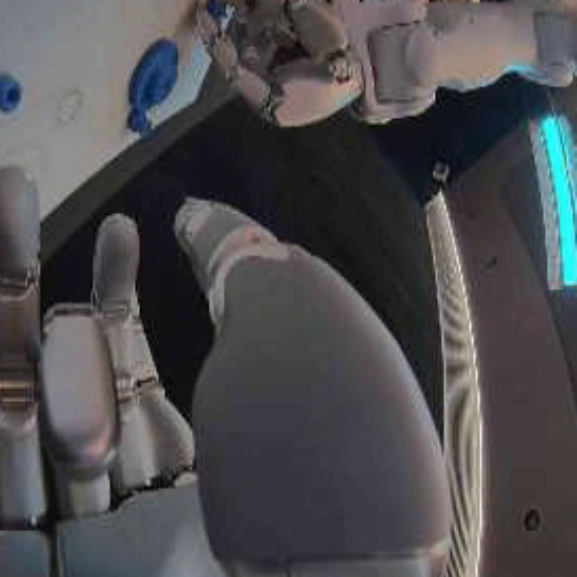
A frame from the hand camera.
The spot at pixel 136,30 — depth?
A. 0.047 m
B. 0.160 m
C. 0.087 m
Answer: B. 0.160 m
What distance separates the spot at pixel 138,94 from the camera?
A. 0.207 m
B. 0.095 m
Answer: A. 0.207 m
Report the depth value at the spot at pixel 47,206.
A. 1.299 m
B. 0.349 m
C. 0.181 m
D. 0.673 m
Answer: C. 0.181 m
